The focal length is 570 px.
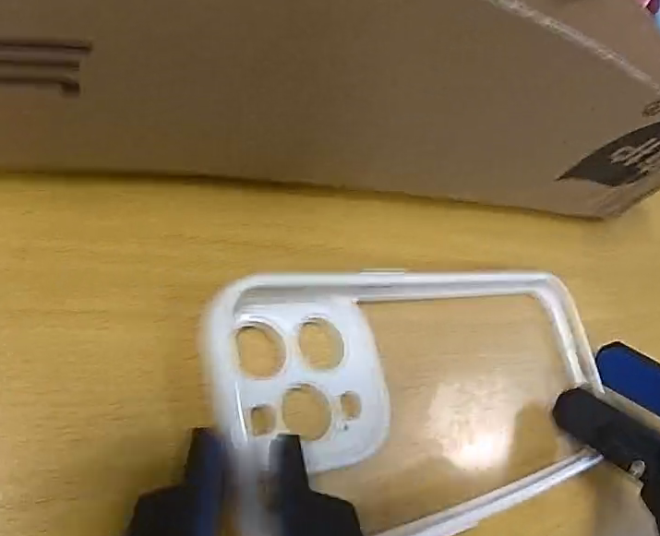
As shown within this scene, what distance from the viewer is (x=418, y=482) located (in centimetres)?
14.9

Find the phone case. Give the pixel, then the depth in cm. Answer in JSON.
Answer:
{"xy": [390, 387], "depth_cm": 15.7}

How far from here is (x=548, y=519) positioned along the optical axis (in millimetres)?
168

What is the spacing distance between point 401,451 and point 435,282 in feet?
0.186

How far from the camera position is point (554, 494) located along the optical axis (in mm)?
173

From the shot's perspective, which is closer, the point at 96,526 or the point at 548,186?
the point at 96,526

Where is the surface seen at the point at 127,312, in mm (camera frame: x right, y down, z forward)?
(-48, 10, 129)

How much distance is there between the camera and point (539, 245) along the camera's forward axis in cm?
22.9

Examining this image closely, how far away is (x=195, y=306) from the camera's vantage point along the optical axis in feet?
0.456

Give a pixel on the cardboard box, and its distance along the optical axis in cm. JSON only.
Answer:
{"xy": [149, 28], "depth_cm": 9.6}

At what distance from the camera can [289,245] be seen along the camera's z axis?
0.532 feet

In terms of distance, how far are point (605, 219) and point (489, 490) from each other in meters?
0.178

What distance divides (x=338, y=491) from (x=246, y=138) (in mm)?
92

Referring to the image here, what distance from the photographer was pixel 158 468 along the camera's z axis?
0.381ft

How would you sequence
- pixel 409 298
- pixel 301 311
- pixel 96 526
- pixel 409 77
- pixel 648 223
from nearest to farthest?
pixel 96 526 → pixel 409 77 → pixel 301 311 → pixel 409 298 → pixel 648 223

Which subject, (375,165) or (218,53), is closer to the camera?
(218,53)

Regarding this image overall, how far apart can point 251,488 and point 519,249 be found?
14.7cm

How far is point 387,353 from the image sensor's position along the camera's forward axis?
0.162 m

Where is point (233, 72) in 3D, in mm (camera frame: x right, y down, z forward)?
(-20, -42, 115)
